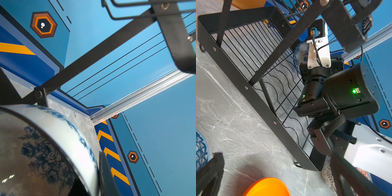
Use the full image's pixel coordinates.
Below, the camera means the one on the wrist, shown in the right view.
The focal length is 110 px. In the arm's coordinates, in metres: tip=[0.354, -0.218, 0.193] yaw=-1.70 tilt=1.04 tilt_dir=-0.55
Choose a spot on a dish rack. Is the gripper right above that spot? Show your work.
Dish rack: pixel (244, 85)
Going straight down, the gripper lands at: (227, 155)
Offset right in the image ≈ 0.001 m
Offset up in the image ≈ 0.134 m
Image right, in the arm's axes = (cos(yaw), sin(yaw)) = (cos(-1.70), sin(-1.70)) = (-0.129, -0.992)
Image up, in the arm's axes = (-sin(yaw), cos(yaw)) = (0.992, -0.129)
Move = offset right * image right + offset up * image up = 0.001 * (-0.129, -0.992) + 0.134 * (0.992, -0.129) = (0.133, -0.018) m
New position = tip + move = (0.354, -0.218) + (0.133, -0.018) = (0.487, -0.236) m
Length of the move = sqrt(0.133^2 + (-0.018)^2) = 0.134 m
Lined up (within 0.02 m)? 0.134 >= 0.02, so no
